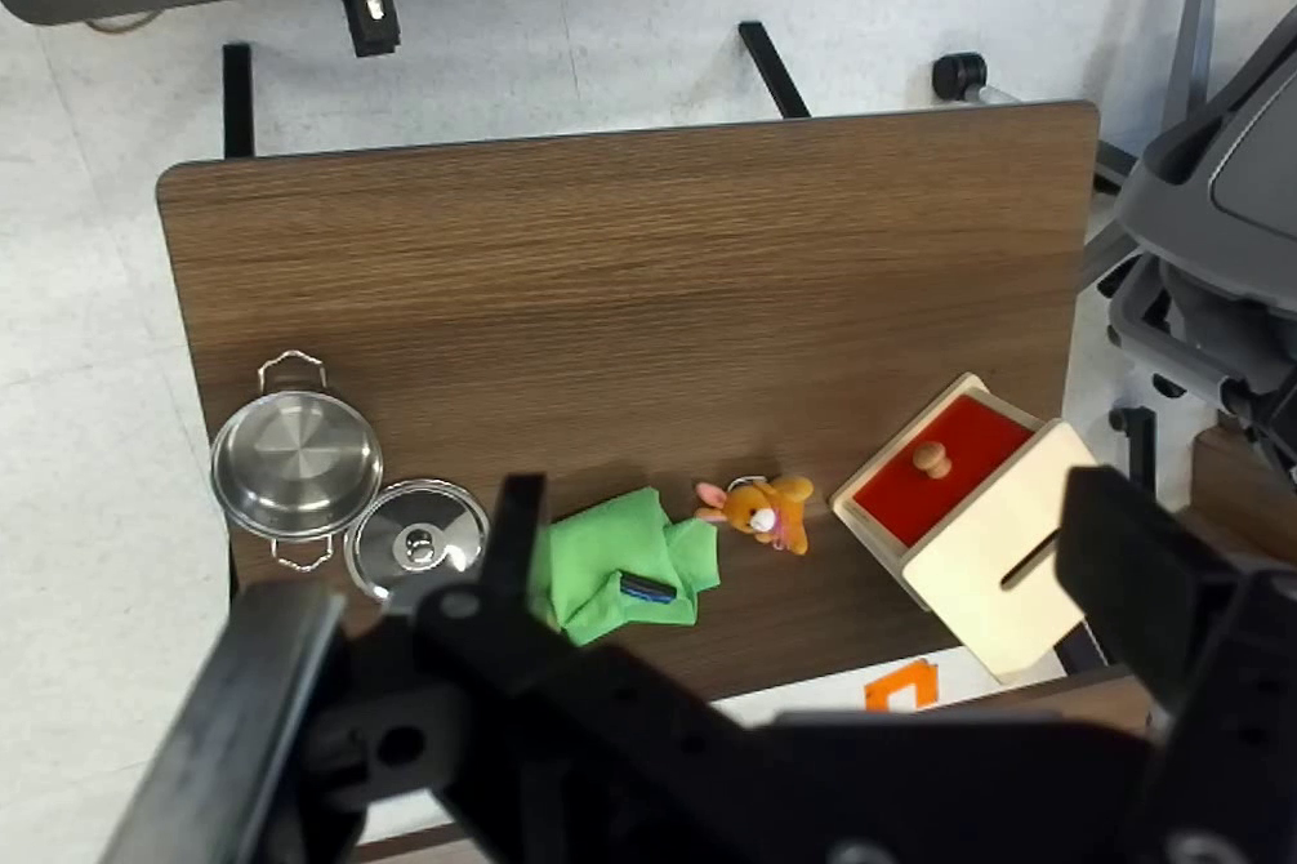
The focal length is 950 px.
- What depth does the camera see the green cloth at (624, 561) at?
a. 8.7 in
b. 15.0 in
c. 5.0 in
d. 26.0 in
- d.
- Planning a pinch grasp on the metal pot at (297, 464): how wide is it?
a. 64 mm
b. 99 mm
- b.
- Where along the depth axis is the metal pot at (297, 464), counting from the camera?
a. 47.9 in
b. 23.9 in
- b.
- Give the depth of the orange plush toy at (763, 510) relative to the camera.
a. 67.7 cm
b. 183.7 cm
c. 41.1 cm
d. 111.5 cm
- a.
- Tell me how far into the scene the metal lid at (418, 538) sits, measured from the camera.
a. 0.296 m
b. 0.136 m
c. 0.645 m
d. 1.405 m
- c.
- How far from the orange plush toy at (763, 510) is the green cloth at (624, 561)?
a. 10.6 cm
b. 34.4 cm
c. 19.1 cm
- a.
